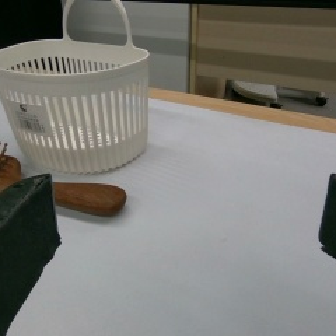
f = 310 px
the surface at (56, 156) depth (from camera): 28.3 cm
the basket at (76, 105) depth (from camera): 25.8 cm
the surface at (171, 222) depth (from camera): 24.4 cm
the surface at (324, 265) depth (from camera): 20.8 cm
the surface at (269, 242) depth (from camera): 22.5 cm
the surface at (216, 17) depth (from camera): 134.5 cm
